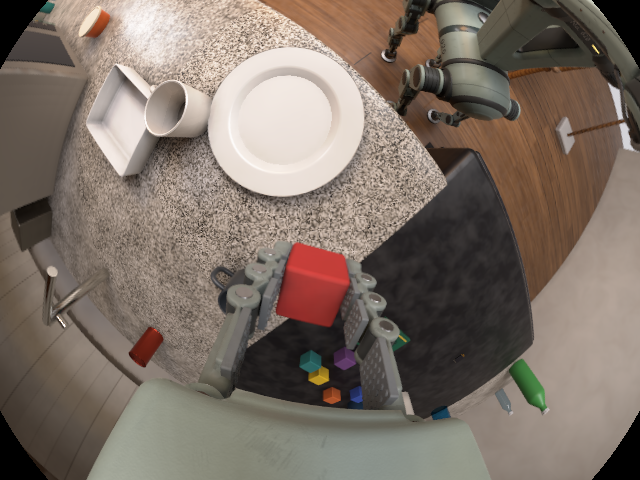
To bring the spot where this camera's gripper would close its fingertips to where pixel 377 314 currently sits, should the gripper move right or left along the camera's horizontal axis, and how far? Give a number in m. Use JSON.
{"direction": "right", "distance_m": 0.035}

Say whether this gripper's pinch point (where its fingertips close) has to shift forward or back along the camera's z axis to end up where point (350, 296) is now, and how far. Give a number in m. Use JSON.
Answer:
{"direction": "back", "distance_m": 0.024}

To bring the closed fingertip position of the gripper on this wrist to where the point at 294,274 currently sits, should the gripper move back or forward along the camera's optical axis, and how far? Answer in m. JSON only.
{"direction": "back", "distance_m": 0.023}

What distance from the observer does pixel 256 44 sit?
26.4 centimetres

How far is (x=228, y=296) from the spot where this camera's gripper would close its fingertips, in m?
0.073

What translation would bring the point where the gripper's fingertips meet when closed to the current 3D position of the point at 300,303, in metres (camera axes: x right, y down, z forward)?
(-0.009, 0.015, -0.015)

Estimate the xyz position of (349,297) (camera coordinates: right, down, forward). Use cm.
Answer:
(1.7, 3.3, 12.3)

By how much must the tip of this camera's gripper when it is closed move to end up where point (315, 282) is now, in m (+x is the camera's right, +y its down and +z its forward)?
(0.001, 0.000, -0.021)

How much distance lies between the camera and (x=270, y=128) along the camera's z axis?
0.321 meters

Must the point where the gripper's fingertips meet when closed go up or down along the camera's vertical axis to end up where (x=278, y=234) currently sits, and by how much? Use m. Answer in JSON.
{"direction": "up", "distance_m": 0.034}

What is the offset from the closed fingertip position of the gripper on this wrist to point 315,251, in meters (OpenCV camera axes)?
(0.001, -0.016, 0.005)

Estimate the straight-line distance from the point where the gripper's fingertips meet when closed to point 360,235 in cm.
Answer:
25.9

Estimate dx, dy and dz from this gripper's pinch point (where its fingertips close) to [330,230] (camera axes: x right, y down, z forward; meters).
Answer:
(0.022, -0.041, 0.242)

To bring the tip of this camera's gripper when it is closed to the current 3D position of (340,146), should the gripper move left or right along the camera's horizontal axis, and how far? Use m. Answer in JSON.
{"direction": "right", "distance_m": 0.036}

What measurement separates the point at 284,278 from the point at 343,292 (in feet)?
0.119

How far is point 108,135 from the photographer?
293 mm

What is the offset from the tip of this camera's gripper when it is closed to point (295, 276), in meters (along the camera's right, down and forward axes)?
(-0.011, -0.003, -0.022)

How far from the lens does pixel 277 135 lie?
12.81 inches

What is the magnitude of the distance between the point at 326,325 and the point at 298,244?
6.0cm

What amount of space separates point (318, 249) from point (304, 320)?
5.1 centimetres
